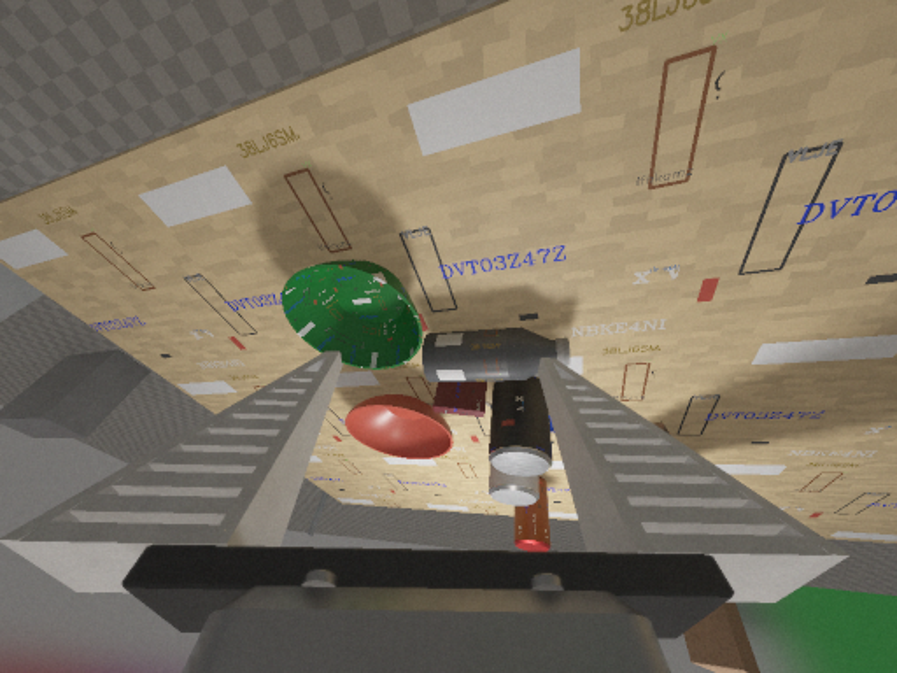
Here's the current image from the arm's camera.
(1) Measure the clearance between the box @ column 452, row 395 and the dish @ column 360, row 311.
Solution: around 3 inches
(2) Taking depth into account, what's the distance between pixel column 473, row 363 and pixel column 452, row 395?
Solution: around 4 inches
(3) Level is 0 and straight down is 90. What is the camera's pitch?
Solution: around 43 degrees
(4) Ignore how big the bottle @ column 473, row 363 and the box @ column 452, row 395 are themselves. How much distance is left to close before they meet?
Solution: around 2 inches
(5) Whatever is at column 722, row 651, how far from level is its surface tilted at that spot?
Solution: around 90 degrees
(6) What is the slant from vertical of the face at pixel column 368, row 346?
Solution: around 30 degrees
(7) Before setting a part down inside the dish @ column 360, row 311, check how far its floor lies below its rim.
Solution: around 2 inches
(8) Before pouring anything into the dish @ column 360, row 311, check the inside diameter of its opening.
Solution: around 6 inches
